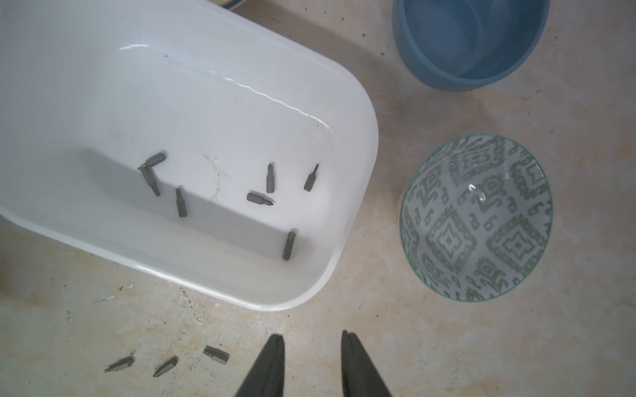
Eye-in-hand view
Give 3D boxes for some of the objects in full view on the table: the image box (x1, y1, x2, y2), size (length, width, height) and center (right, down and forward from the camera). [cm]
1. green patterned bowl: [399, 134, 553, 301]; [11.6, 9.7, 5.4]; [12.7, 1.5, 19.7] cm

